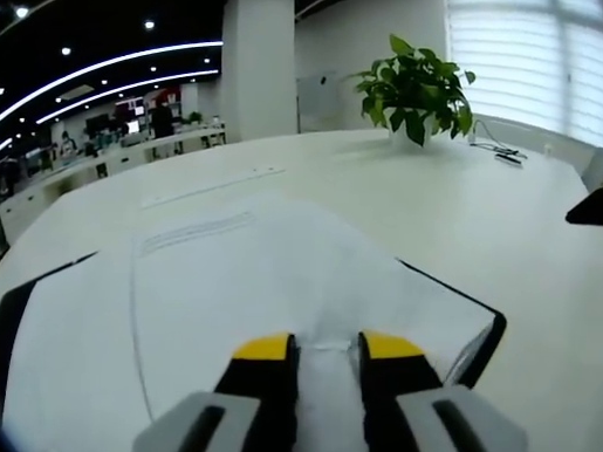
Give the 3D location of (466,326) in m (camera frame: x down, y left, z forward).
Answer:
(0.057, -0.091, 0.107)

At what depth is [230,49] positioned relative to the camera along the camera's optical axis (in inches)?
89.12

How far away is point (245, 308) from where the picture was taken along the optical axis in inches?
5.60

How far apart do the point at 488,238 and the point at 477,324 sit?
14.4cm

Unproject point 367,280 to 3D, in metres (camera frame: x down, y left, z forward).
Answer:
(0.036, -0.043, 0.156)

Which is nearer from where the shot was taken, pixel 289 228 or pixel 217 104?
pixel 289 228

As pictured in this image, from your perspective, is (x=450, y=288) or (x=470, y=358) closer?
(x=470, y=358)

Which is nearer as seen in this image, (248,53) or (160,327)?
(160,327)

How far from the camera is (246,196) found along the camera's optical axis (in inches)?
14.04

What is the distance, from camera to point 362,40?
2.346 meters

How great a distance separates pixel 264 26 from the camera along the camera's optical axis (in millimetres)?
2094

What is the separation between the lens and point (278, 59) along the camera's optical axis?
236.7 centimetres

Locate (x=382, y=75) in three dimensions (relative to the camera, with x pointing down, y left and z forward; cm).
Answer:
(-47.8, -24.4, 64.3)

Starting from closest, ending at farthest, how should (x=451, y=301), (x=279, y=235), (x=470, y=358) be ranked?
1. (x=470, y=358)
2. (x=451, y=301)
3. (x=279, y=235)

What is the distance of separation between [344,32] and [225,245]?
3.537 m

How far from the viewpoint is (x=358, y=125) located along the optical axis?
9.130 ft

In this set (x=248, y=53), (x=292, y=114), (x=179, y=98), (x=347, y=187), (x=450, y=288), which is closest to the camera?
(x=450, y=288)

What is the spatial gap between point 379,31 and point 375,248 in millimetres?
3093

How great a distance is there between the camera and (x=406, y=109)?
572mm

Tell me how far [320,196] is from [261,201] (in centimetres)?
8.2

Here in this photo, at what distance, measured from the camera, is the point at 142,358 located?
0.343ft

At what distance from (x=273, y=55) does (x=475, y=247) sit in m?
2.941

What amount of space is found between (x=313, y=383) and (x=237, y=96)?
278.8 cm
